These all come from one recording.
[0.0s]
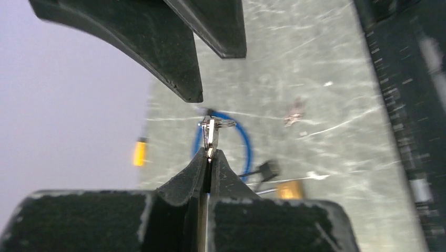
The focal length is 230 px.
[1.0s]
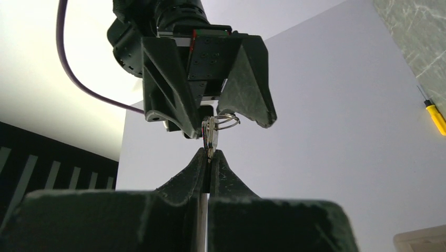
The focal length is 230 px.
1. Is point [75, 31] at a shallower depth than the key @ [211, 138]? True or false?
False
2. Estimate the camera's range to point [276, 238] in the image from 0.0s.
The picture puts point [276, 238] in the image from 0.0s at a depth of 3.1 cm.
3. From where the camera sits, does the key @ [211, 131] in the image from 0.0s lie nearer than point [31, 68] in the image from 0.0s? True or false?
True
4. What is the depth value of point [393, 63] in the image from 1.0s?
From the lens, point [393, 63] in the image from 1.0s is about 67.3 cm away.
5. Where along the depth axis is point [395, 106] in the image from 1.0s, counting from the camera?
Point [395, 106] in the image from 1.0s has a depth from the camera of 63.2 cm.
